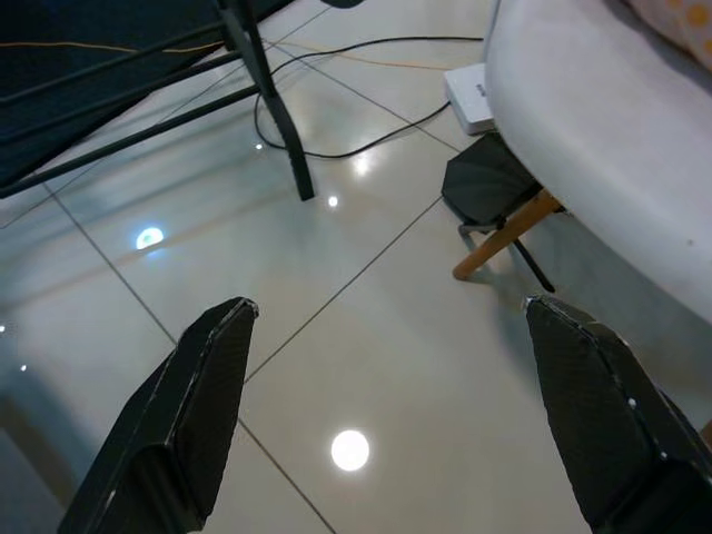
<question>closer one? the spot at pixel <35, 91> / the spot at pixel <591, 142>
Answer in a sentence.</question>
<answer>The spot at pixel <35, 91> and the spot at pixel <591, 142> differ in depth, and the closer of them is the spot at pixel <591, 142>.</answer>
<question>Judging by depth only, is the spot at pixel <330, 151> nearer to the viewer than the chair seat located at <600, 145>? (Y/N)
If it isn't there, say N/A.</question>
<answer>N.</answer>
